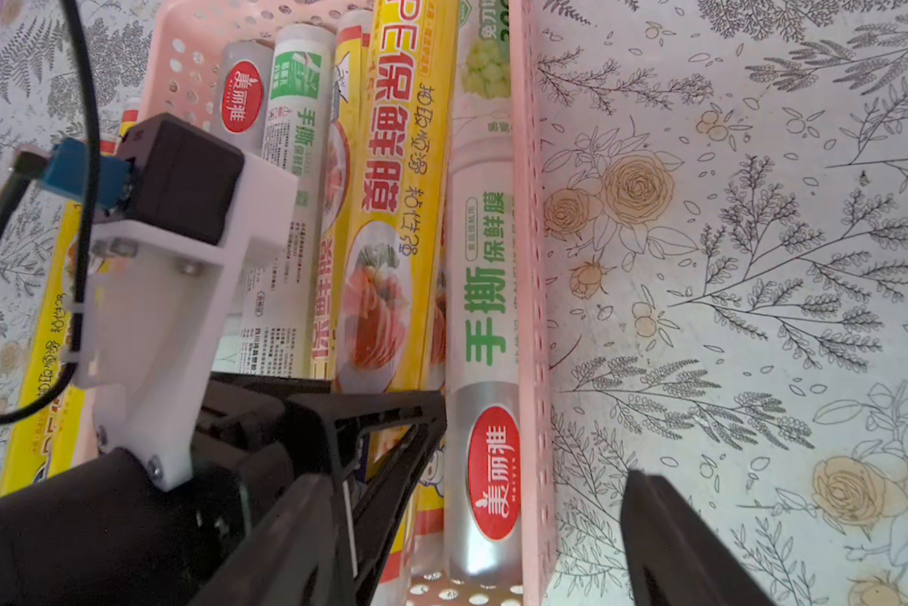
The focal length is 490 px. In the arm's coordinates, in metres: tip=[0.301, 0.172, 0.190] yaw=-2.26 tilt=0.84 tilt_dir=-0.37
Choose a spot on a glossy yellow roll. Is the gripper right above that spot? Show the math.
Glossy yellow roll: pixel (418, 102)
Going straight down, the gripper lands at: (588, 446)
Offset right in the image ≈ -0.054 m
Offset up in the image ≈ 0.138 m
Image right, in the arm's axes = (cos(yaw), sin(yaw)) = (cos(-2.26), sin(-2.26)) = (-0.636, -0.772)
Image up, in the arm's axes = (-sin(yaw), cos(yaw)) = (0.772, -0.636)
Move = offset right · image right + offset up · image up = -0.054 · (-0.636, -0.772) + 0.138 · (0.772, -0.636) = (0.141, -0.046) m
New position = tip + move = (0.301, 0.172) + (0.141, -0.046) = (0.442, 0.126) m
Length of the move = √(0.141² + (-0.046)²) = 0.148 m
Lined up (within 0.02 m)? 0.148 ≥ 0.02, so no
